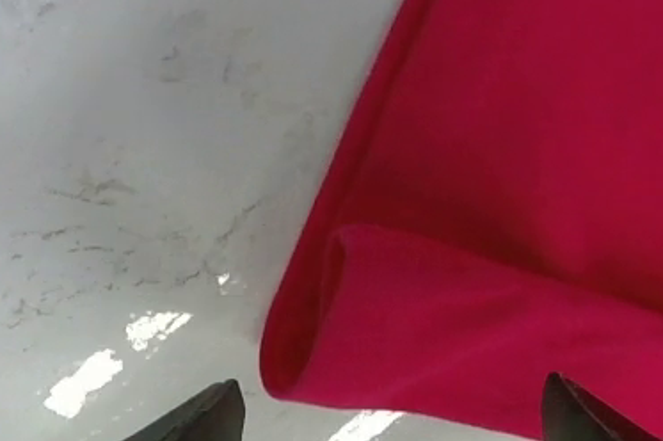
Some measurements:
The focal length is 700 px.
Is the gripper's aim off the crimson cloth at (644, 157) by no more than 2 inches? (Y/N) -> N
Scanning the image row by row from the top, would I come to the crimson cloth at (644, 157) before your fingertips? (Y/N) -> Y.
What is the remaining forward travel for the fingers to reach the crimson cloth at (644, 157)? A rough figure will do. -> Roughly 3 inches ahead of the tips.
